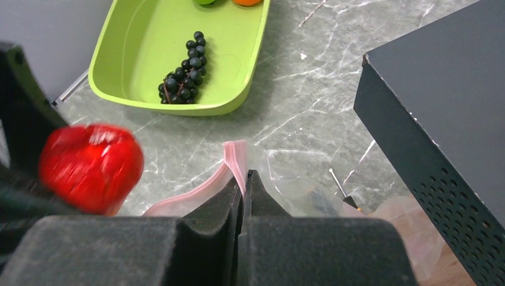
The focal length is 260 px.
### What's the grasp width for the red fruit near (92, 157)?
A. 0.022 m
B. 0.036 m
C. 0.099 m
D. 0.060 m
D. 0.060 m

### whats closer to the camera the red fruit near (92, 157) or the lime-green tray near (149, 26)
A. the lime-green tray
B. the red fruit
B. the red fruit

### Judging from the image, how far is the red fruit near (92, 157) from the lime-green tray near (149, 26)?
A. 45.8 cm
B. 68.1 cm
A. 45.8 cm

